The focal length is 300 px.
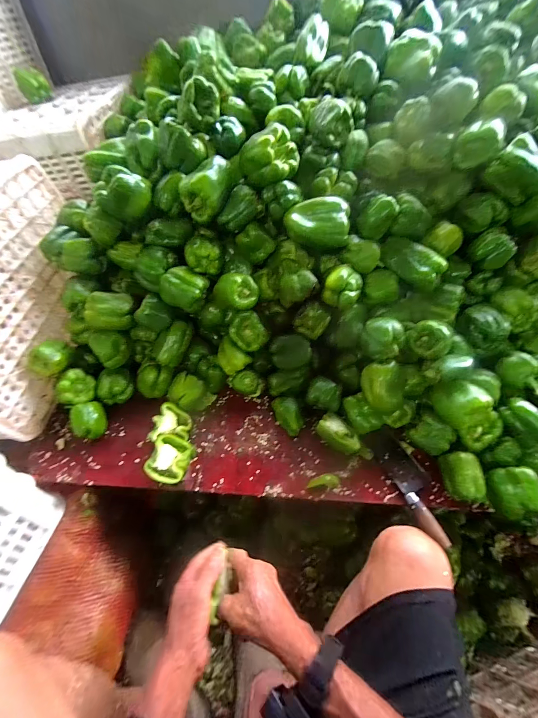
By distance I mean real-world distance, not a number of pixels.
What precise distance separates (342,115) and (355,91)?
115 mm

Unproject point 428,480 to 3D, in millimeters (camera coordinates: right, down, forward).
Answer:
(307, 233, 569)

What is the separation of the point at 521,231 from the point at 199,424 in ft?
2.54

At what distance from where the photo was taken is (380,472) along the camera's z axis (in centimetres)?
57.1

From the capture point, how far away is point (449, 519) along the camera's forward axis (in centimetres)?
66.8

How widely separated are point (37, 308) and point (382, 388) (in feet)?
2.29

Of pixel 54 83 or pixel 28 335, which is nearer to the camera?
pixel 28 335

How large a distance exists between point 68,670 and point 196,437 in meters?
0.33

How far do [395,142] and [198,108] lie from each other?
37.1 cm

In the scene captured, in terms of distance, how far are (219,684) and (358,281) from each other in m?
0.83

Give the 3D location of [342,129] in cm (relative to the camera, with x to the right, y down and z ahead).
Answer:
(13.8, -42.8, 55.2)

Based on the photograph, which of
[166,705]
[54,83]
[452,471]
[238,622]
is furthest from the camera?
[54,83]

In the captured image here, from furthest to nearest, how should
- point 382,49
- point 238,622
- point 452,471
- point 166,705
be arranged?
point 382,49
point 452,471
point 238,622
point 166,705

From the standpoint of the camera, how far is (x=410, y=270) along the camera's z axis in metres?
0.58

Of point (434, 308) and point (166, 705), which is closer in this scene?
point (166, 705)

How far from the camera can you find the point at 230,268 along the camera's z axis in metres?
0.61

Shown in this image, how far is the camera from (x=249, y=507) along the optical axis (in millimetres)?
677

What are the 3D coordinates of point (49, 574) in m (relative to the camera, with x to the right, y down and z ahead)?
(-0.369, 0.363, 0.497)

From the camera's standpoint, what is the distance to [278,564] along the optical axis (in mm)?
678

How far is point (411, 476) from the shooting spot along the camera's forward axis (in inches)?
22.20

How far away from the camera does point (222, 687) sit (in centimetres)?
57.5

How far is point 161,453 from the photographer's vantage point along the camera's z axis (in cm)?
53.2
